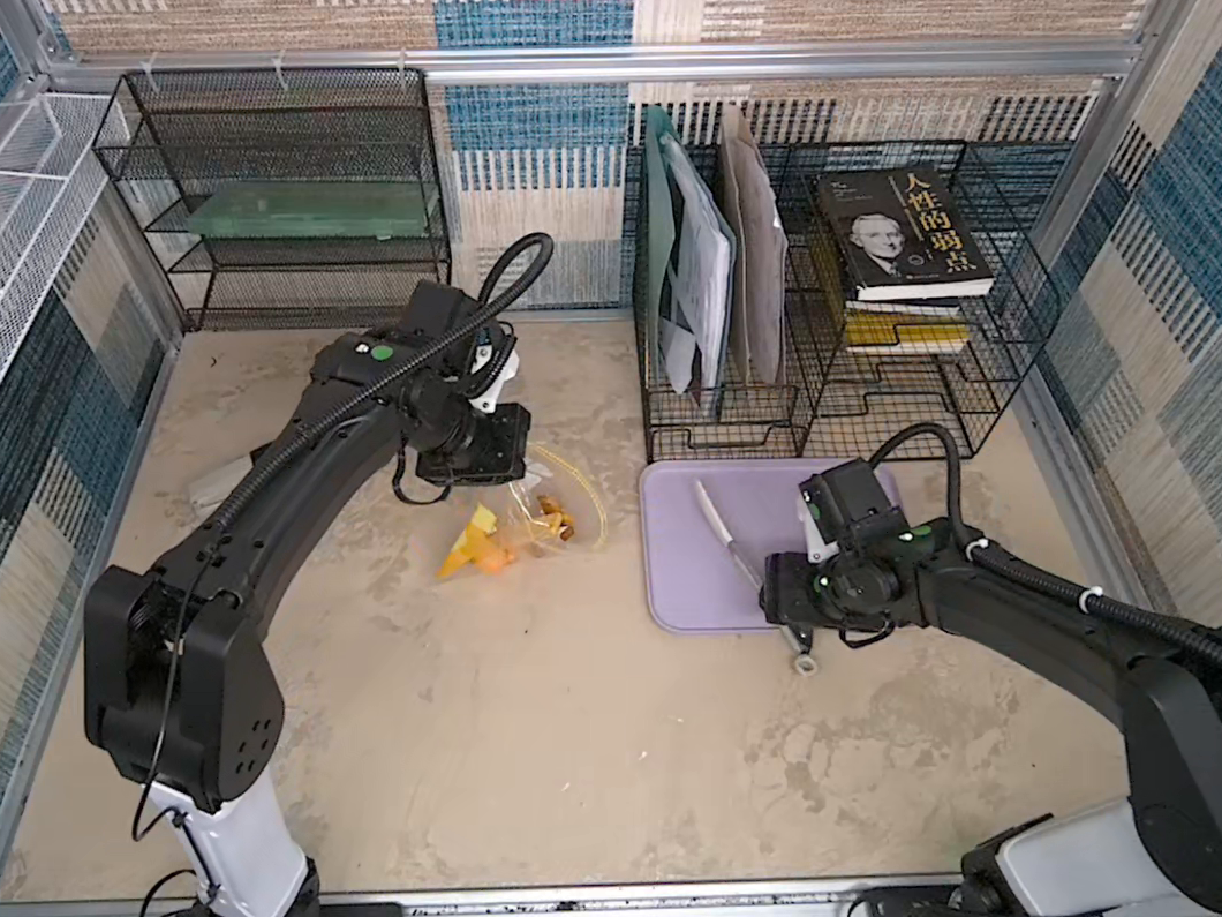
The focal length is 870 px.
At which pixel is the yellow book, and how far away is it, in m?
(892, 327), 0.922 m
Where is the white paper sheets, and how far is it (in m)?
(709, 265), 0.903 m
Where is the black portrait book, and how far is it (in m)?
(896, 235), 0.996 m
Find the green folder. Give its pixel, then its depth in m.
(658, 150), 1.007 m
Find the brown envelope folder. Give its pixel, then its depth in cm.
(755, 173), 94.2 cm
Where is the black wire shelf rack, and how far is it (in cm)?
(262, 189), 108.4 cm
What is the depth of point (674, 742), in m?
0.871
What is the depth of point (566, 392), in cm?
115.7
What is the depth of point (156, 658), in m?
0.511
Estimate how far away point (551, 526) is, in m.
0.918
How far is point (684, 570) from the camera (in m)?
0.962
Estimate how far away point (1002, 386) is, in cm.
100.2
